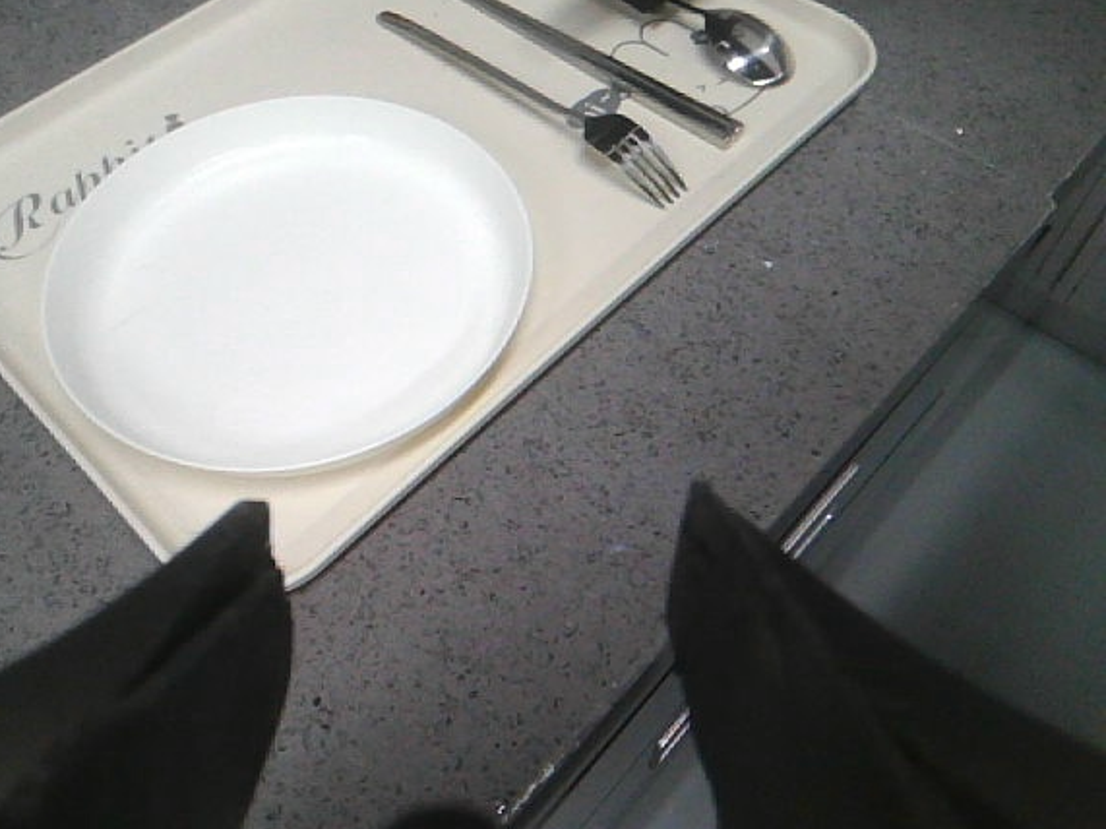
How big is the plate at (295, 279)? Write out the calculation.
Physical size: about 18.2 cm
Opposite edges: (45, 284), (529, 284)
Size in pixels = 529 - 45 = 484 px
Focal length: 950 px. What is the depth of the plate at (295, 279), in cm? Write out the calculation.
Depth = focal length * physical size / size in pixels = 950 * 18.2 / 484 = 35.7 cm
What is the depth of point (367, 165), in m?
0.41
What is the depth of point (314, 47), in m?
0.46
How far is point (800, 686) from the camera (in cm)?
8.5
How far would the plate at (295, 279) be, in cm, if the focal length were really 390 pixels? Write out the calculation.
Depth = focal length * physical size / size in pixels = 390 * 18.2 / 484 = 14.7 cm
